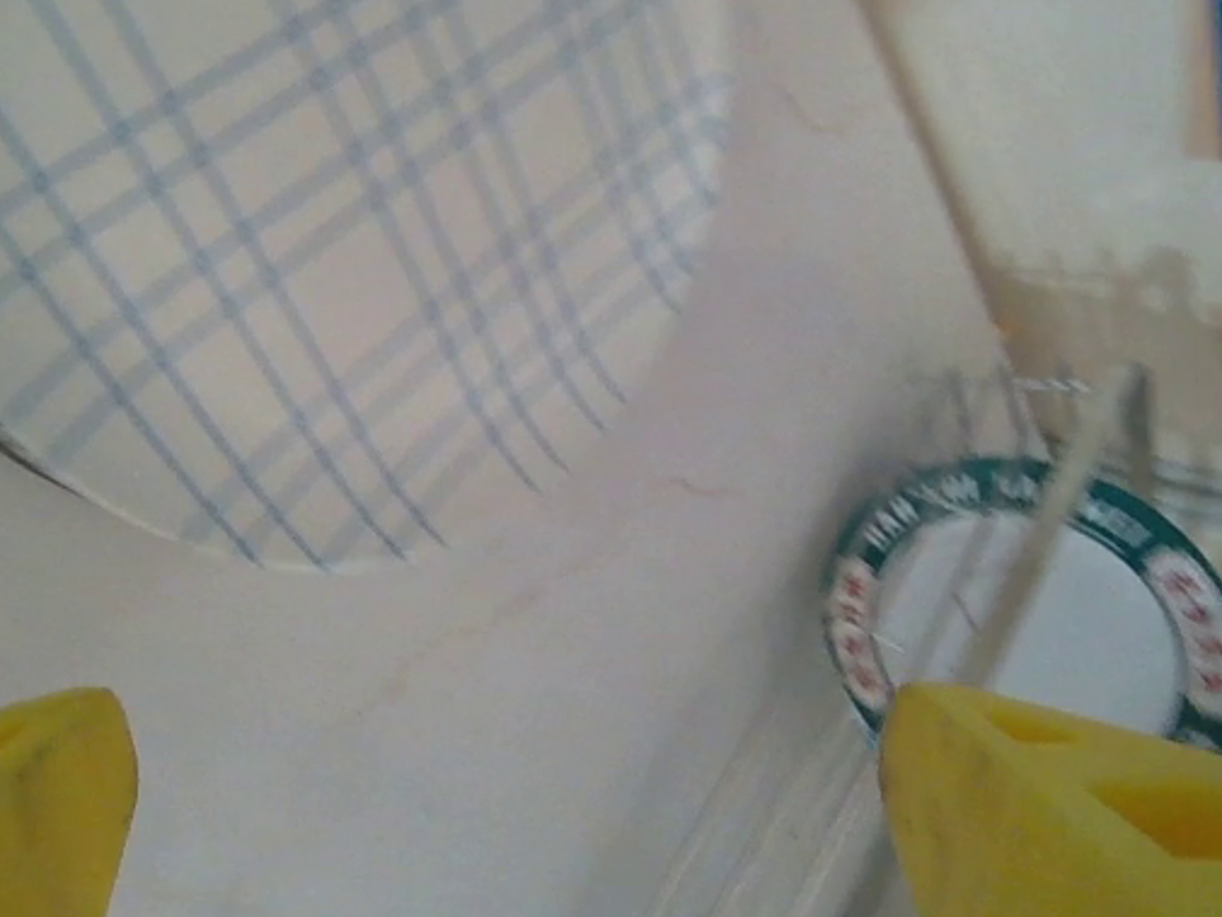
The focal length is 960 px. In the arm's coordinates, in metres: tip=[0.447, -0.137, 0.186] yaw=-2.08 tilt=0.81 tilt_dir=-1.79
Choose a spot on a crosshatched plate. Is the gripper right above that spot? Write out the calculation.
Crosshatched plate: pixel (272, 141)
Going straight down, the gripper lands at: (18, 446)
Error right in the picture: about 0.064 m
Error up in the picture: about 0.059 m
Picture right, in the arm's axes = (cos(yaw), sin(yaw)) = (cos(-2.08), sin(-2.08)) = (-0.487, -0.873)
Picture up, in the arm's axes = (-sin(yaw), cos(yaw)) = (0.873, -0.487)
Move = error right * picture right + error up * picture up = 0.064 * (-0.487, -0.873) + 0.059 * (0.873, -0.487) = (0.020, -0.085) m
Target = tip + move = (0.447, -0.137) + (0.020, -0.085) = (0.467, -0.222) m
Length of the move = sqrt(0.020^2 + (-0.085)^2) = 0.087 m
Lined up (within 0.02 m)? 0.087 >= 0.02, so no
